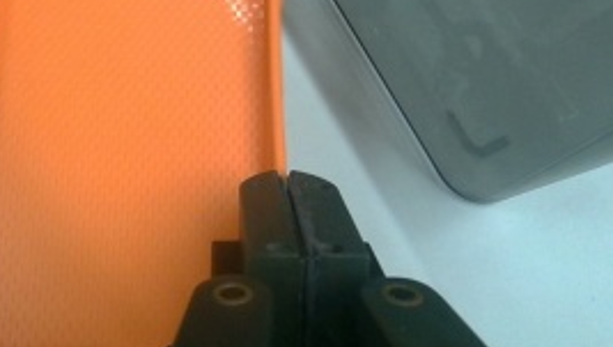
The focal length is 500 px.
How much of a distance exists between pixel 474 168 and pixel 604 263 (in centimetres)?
7.6

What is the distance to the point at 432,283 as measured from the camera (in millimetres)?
197

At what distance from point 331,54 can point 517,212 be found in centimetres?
10.0

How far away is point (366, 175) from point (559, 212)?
8.4cm

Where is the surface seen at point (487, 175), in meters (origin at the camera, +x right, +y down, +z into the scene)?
(0.065, 0.001, 0.193)

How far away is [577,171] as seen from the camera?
0.17 metres

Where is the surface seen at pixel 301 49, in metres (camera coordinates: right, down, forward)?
(-0.003, -0.051, 0.211)

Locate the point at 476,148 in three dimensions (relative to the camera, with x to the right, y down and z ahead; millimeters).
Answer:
(59, -9, 186)

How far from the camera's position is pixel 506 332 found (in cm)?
20.0

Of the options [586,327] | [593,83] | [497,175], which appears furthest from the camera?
[586,327]

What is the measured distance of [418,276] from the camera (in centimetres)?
19.6

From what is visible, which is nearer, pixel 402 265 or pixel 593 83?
pixel 593 83

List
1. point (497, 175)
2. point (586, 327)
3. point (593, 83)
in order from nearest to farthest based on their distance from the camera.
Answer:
1. point (593, 83)
2. point (497, 175)
3. point (586, 327)

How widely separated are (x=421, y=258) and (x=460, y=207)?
0.091ft

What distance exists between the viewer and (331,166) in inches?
7.87

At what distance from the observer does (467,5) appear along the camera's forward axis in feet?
0.53

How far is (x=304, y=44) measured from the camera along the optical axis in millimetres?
212

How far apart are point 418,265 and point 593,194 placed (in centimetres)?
8.8

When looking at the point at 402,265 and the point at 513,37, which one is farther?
the point at 402,265

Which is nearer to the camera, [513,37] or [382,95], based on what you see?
[513,37]

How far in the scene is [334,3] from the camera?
22.1 cm

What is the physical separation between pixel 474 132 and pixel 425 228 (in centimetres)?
4.3

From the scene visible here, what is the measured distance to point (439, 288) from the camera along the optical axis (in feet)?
0.65
